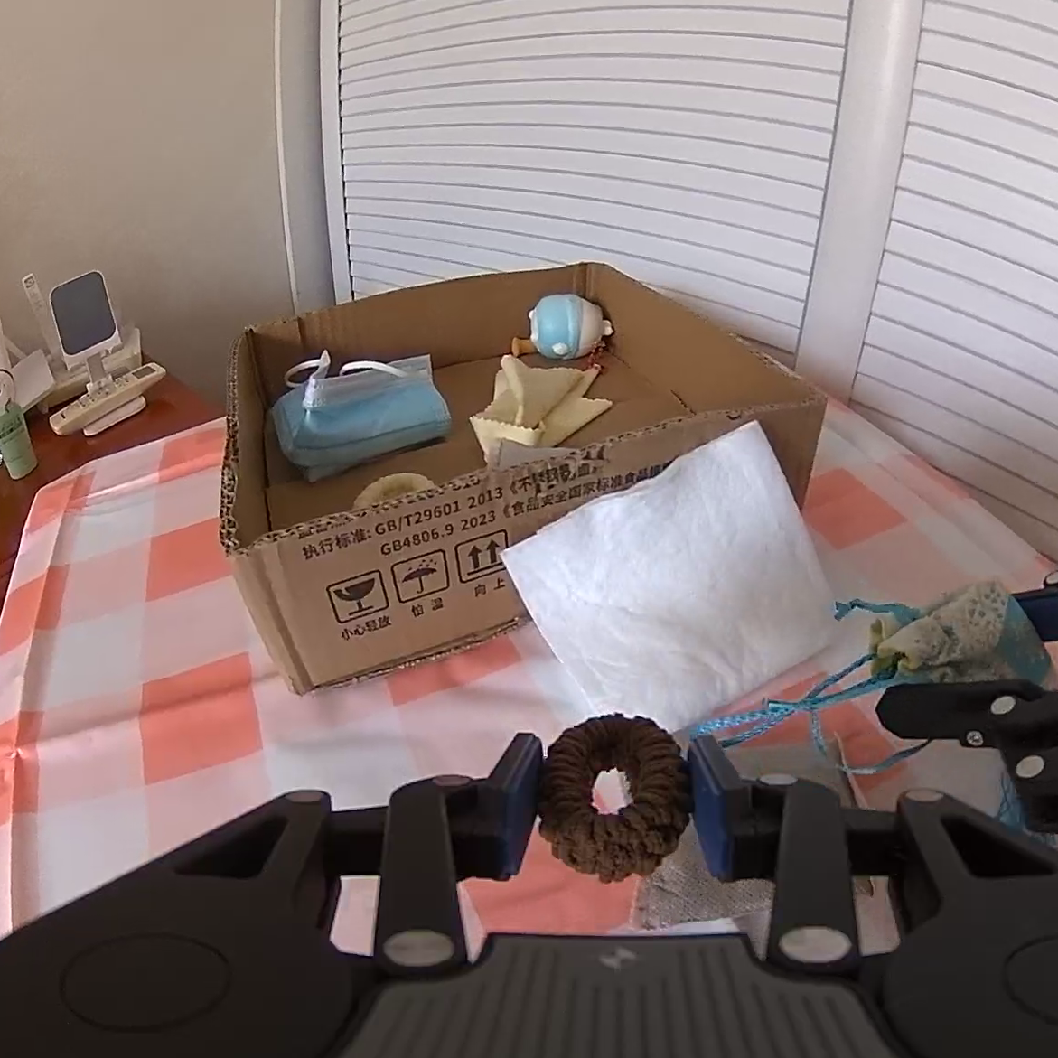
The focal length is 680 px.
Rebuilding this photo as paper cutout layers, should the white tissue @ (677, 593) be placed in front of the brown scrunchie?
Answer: no
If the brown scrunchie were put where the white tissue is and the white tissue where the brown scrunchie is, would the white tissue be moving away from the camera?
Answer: no
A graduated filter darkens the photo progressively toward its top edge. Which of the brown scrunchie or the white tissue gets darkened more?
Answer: the white tissue
